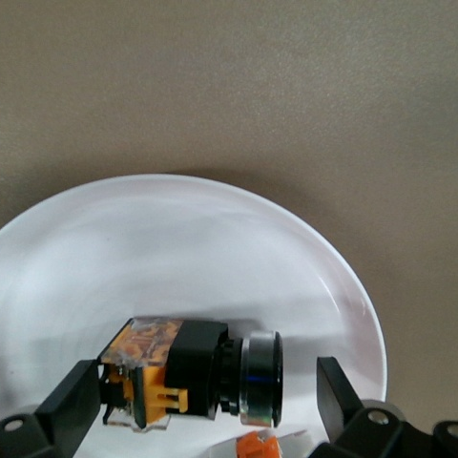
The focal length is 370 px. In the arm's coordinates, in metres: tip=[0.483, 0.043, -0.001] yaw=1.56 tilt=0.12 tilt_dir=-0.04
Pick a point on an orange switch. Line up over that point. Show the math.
Orange switch: pixel (182, 372)
Spot straight below the gripper: (207, 364)
Error right in the image ≈ -0.006 m
Error up in the image ≈ 0.016 m, after correcting for the viewing angle (in raw pixels, the point is below the landing spot)
Image right, in the arm's axes = (cos(yaw), sin(yaw)) = (cos(1.56), sin(1.56)) = (0.011, 1.000)
Image up, in the arm's axes = (-sin(yaw), cos(yaw)) = (-1.000, 0.011)
Move = error right × image right + error up × image up = -0.006 × (0.011, 1.000) + 0.016 × (-1.000, 0.011) = (-0.016, -0.006) m
New position = tip + move = (0.483, 0.043) + (-0.016, -0.006) = (0.467, 0.037) m
Length of the move = √((-0.016)² + (-0.006)²) = 0.017 m
Lined up before the move (within 0.02 m)? 0.017 < 0.02, so yes
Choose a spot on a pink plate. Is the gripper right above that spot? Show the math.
Pink plate: pixel (162, 247)
Spot straight below the gripper: (207, 364)
Error right in the image ≈ -0.018 m
Error up in the image ≈ 0.053 m
Image right, in the arm's axes = (cos(yaw), sin(yaw)) = (cos(1.56), sin(1.56)) = (0.011, 1.000)
Image up, in the arm's axes = (-sin(yaw), cos(yaw)) = (-1.000, 0.011)
Move = error right × image right + error up × image up = -0.018 × (0.011, 1.000) + 0.053 × (-1.000, 0.011) = (-0.053, -0.017) m
New position = tip + move = (0.483, 0.043) + (-0.053, -0.017) = (0.430, 0.026) m
Length of the move = √((-0.053)² + (-0.017)²) = 0.056 m
Lined up (within 0.02 m)? 0.056 ≥ 0.02, so no
